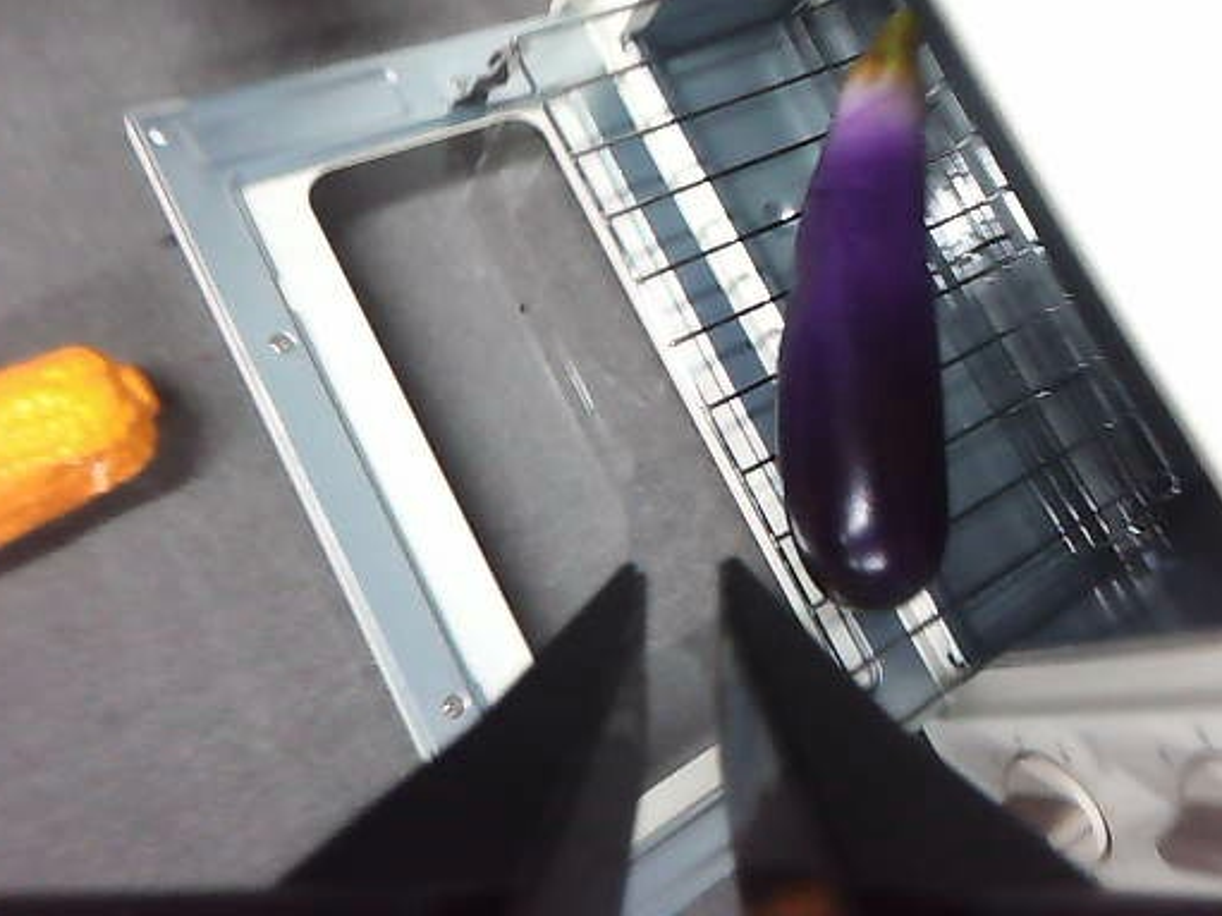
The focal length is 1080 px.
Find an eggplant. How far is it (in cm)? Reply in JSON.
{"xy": [859, 355], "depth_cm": 31.3}
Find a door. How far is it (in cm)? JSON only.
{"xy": [345, 462], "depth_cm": 33.4}
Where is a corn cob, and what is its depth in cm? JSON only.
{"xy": [13, 458], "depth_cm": 29.5}
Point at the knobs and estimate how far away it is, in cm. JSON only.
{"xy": [1058, 809], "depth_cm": 32.6}
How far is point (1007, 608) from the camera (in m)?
0.387
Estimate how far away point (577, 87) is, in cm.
38.5
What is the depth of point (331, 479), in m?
0.330
